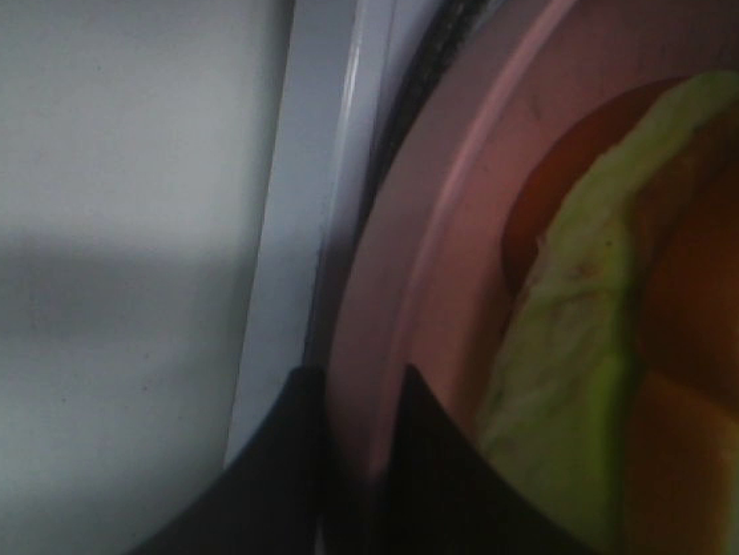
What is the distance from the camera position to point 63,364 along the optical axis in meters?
0.157

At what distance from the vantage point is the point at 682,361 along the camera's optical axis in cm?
12.6

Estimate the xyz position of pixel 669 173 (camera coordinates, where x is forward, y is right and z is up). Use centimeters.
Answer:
(13.2, 5.9, 2.0)

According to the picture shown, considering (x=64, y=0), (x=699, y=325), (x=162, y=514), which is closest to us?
(x=699, y=325)

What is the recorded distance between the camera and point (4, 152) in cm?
14.3

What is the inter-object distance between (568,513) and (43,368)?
0.119 meters

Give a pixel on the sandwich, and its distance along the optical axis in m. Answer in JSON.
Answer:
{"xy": [614, 387], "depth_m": 0.133}

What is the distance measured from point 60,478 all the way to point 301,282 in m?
0.078

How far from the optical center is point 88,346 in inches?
6.29

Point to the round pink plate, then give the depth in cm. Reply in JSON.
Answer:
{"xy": [415, 281], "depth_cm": 9.3}

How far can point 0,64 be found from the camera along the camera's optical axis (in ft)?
0.457

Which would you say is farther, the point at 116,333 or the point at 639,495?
the point at 116,333

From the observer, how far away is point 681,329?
125 millimetres

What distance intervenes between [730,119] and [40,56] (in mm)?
146

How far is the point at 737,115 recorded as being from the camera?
0.449 ft

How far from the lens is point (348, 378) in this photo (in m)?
0.098

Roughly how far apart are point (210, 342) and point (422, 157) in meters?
0.096

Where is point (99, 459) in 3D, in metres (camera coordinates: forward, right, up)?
(0.166, -0.067, -0.045)

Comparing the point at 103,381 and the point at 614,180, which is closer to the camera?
the point at 614,180
